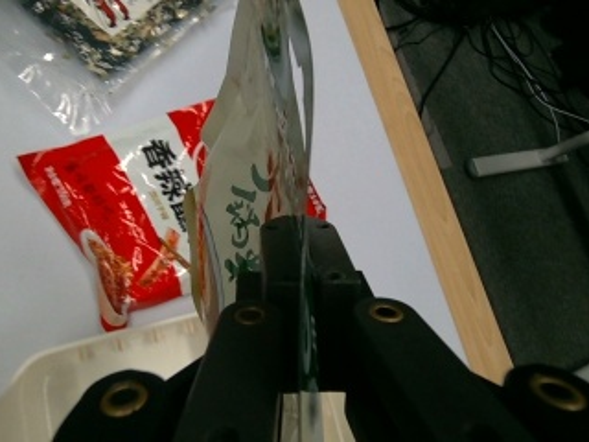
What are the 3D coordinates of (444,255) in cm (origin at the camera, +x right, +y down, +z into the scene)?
(16.5, 3.8, 46.0)

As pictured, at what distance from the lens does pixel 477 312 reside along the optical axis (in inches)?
18.13

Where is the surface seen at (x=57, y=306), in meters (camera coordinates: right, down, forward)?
(-0.172, 0.062, 0.276)

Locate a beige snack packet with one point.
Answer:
[249, 174]

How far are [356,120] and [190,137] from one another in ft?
0.602

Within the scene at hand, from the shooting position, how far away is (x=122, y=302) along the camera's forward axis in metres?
0.278

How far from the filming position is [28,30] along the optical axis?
1.015 ft

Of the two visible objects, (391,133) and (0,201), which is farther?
(391,133)

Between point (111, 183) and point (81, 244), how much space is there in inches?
2.01

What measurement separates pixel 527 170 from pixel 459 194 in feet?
1.241

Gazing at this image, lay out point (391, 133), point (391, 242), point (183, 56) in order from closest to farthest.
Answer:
point (183, 56) < point (391, 242) < point (391, 133)

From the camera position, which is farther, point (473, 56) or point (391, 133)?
point (473, 56)

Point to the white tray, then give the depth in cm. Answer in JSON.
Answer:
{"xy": [56, 387], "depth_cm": 25.8}

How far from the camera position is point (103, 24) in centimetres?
33.1

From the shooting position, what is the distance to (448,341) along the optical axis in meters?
0.412

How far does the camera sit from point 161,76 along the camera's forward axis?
355 millimetres

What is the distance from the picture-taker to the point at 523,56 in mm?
1784

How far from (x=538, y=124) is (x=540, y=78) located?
9.53 inches

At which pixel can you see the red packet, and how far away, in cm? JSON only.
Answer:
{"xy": [120, 221], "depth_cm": 29.0}

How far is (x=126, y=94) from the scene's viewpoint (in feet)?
1.107
